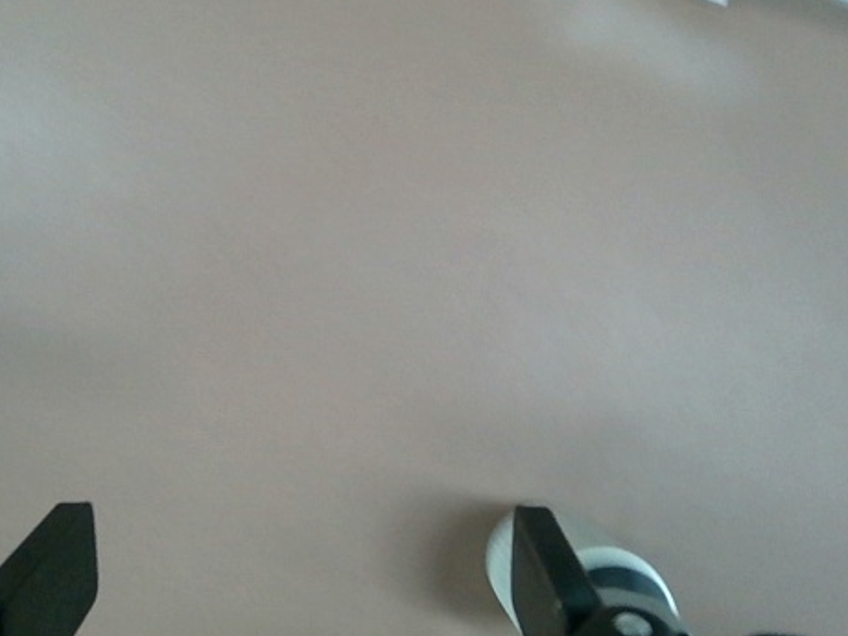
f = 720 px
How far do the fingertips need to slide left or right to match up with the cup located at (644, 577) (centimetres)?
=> 17.4 right
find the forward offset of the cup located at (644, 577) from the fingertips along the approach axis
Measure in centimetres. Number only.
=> 22.0
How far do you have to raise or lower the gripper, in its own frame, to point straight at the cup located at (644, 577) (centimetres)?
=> 12.1 down
